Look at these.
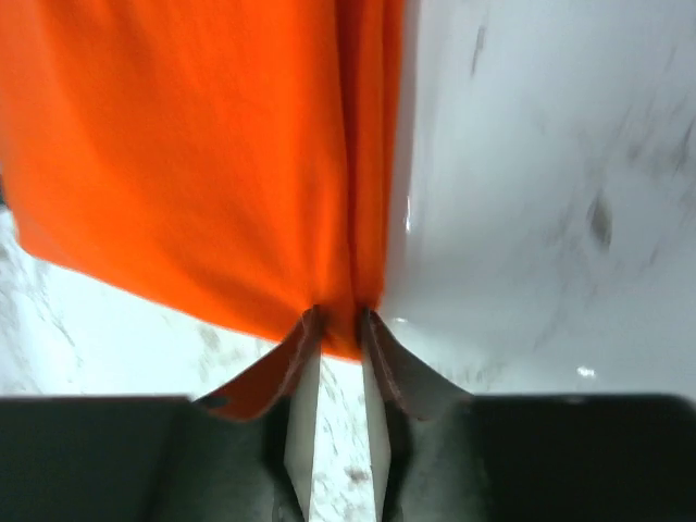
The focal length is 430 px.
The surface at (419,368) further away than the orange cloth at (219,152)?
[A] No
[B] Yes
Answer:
[A]
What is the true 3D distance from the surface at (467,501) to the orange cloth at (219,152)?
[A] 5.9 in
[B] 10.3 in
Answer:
[A]
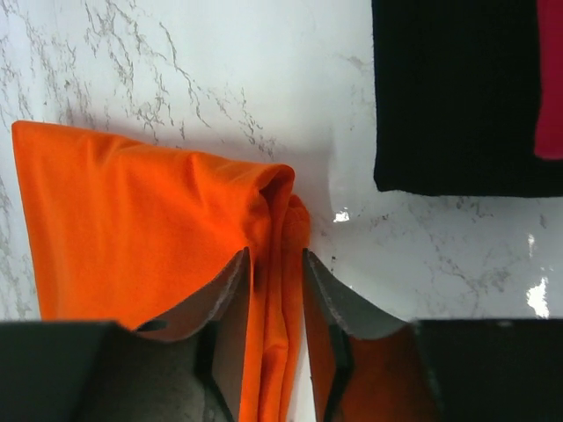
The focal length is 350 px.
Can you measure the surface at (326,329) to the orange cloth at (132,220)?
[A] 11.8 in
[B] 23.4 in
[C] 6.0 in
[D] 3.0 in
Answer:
[C]
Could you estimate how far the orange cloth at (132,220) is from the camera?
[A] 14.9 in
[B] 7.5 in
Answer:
[B]
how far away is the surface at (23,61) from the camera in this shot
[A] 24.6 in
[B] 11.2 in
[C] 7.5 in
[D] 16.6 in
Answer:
[B]
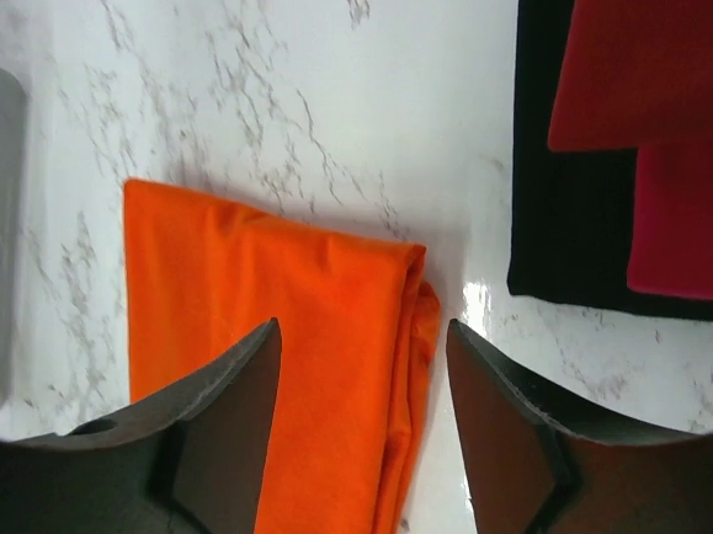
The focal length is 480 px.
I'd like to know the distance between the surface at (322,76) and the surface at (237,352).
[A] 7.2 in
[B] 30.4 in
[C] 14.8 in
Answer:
[A]
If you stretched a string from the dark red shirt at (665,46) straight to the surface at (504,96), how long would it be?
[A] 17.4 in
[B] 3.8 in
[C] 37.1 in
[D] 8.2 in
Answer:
[B]
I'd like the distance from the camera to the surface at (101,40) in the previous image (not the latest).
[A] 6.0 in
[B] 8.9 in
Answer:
[B]
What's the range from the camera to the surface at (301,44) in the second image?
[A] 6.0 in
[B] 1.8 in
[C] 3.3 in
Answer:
[A]
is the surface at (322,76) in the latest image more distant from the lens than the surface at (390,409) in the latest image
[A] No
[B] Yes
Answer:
[B]
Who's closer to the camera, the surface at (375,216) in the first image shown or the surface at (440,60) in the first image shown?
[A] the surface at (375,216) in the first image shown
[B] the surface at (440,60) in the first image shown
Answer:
[B]
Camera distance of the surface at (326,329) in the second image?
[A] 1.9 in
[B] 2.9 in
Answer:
[B]
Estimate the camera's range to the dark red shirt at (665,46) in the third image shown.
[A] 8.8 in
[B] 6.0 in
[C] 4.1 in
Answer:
[C]
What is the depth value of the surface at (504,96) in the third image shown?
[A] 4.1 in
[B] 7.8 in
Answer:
[B]
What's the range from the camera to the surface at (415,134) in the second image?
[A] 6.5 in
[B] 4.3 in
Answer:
[B]
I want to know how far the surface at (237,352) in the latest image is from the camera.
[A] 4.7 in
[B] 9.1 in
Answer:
[A]
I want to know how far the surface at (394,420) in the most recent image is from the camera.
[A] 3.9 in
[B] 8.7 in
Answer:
[B]
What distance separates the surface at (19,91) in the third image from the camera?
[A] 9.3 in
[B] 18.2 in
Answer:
[B]
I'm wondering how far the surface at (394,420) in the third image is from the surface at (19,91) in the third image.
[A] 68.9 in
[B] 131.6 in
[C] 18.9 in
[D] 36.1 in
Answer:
[C]
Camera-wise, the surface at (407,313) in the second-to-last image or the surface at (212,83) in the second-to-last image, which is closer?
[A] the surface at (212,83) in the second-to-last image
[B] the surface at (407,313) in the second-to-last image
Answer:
[B]
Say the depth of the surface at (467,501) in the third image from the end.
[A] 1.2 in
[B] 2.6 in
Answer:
[A]
